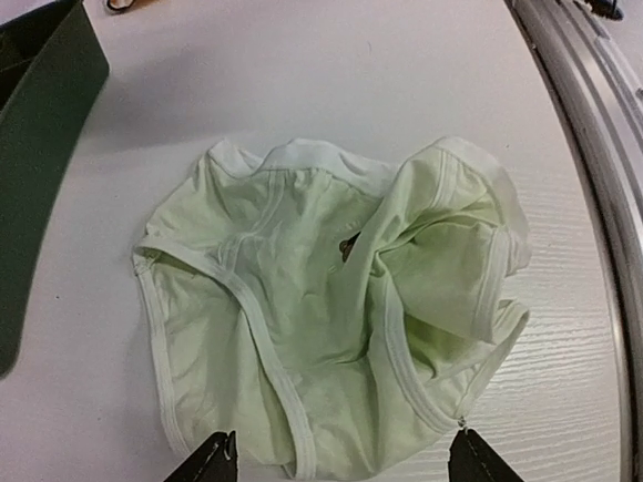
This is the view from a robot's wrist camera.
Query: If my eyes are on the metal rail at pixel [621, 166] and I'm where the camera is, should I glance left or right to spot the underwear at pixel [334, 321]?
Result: left
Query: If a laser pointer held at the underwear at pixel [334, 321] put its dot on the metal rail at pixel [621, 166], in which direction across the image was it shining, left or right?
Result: right
